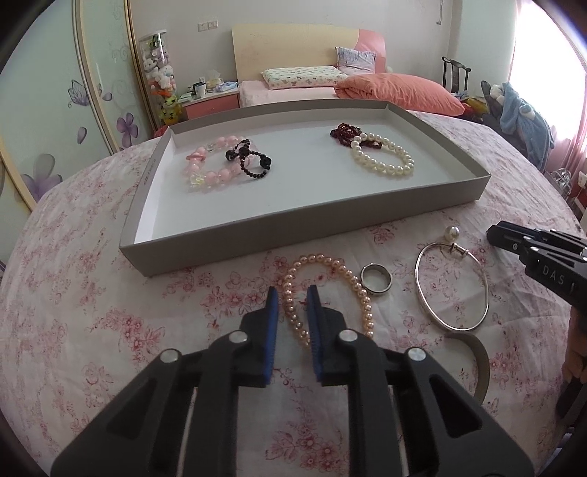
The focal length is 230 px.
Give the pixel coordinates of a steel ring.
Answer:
(376,279)

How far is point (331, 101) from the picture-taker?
274 mm

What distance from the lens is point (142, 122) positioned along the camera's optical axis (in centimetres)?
146.0

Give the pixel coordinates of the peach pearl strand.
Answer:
(330,290)

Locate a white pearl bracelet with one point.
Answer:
(385,156)

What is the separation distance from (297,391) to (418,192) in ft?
0.491

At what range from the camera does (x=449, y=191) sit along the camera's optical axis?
15.3 cm

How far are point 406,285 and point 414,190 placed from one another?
0.216 ft

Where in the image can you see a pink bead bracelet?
(209,165)

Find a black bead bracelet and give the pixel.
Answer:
(253,163)

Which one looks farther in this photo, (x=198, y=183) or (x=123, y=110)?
(x=123, y=110)

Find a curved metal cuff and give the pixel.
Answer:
(477, 356)

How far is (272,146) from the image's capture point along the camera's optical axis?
0.240m

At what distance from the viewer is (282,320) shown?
0.402 feet

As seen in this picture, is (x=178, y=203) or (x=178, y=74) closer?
(x=178, y=203)

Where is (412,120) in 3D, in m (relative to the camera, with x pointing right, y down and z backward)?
(0.168, -0.168, -0.253)

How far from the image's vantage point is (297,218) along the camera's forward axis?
5.18 inches

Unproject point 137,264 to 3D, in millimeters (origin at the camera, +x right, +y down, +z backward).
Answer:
(-105, 17, -125)

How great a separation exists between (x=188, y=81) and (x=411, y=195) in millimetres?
2223

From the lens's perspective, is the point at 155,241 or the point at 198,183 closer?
the point at 155,241

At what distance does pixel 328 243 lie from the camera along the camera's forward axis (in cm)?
15.4

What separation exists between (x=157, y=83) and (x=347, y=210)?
209.2 centimetres

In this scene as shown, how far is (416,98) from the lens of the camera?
90.2cm
